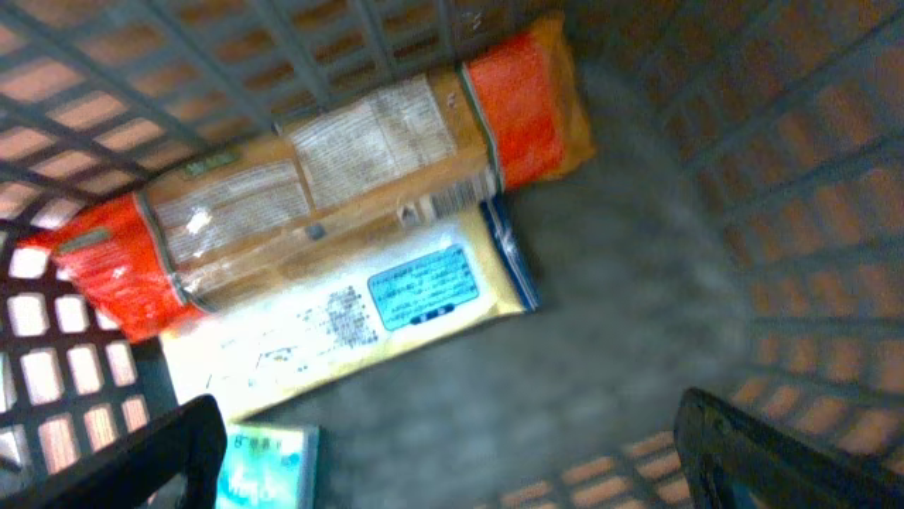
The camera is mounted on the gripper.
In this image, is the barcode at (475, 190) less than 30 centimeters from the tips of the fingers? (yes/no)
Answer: Yes.
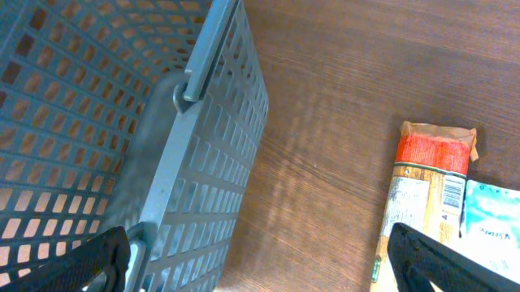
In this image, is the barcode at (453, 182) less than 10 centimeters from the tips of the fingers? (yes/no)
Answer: No.
